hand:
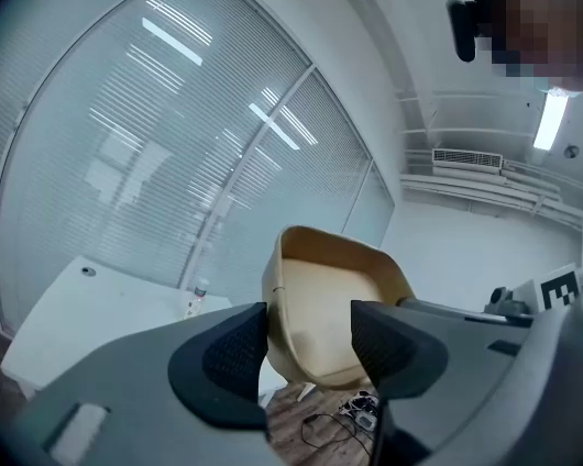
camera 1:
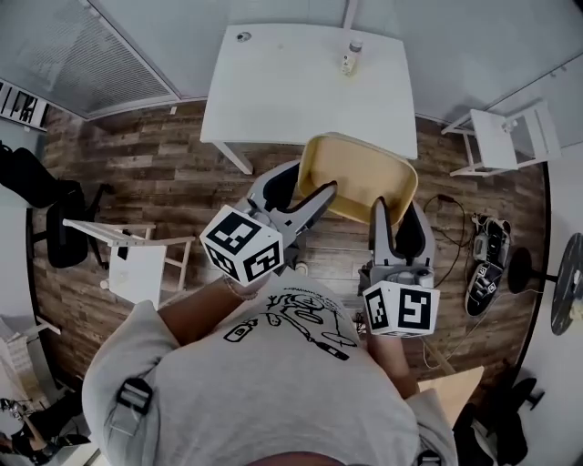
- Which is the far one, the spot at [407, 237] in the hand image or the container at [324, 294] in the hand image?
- The spot at [407, 237] in the hand image is farther.
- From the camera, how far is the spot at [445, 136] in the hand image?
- It's about 153.2 cm away.
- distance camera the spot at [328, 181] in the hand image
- That's 121.5 cm.
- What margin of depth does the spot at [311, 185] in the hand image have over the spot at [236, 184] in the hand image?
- About 30.4 cm further away.
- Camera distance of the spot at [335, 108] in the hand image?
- I'd estimate 106.3 cm.
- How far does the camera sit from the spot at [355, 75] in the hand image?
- 104.1 cm, roughly.
